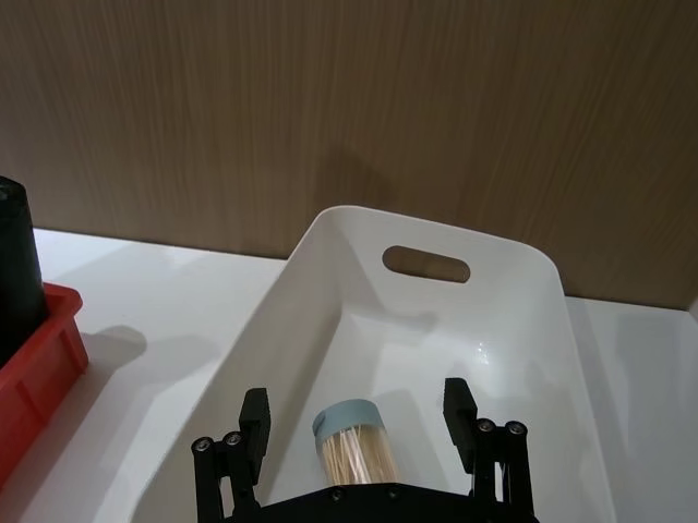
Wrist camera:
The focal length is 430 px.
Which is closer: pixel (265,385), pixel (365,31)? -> Pixel (265,385)
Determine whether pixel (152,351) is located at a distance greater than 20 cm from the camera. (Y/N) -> Y
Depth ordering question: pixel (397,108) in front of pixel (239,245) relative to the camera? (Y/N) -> Y
